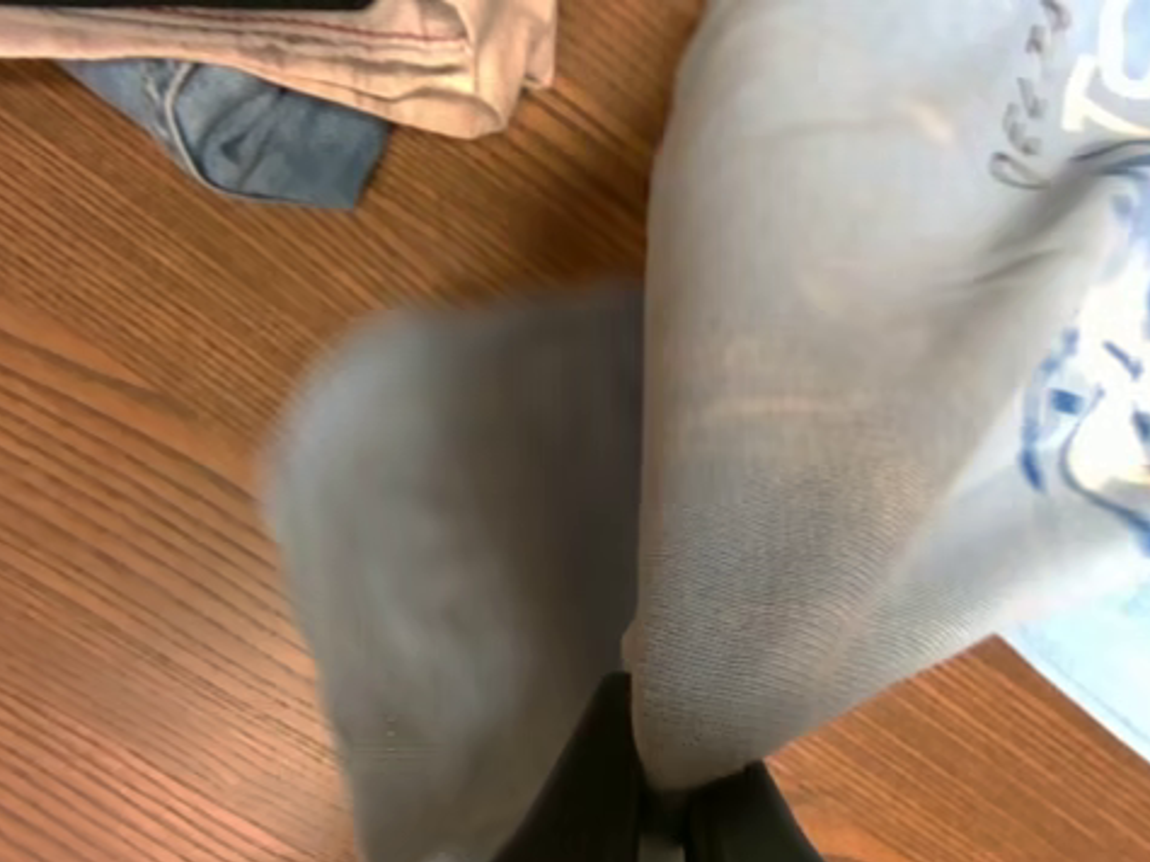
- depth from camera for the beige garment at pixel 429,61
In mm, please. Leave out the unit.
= 200
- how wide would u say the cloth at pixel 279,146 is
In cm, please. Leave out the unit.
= 3
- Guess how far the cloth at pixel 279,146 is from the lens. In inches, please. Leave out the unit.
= 9
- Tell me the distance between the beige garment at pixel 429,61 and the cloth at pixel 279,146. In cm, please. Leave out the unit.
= 6
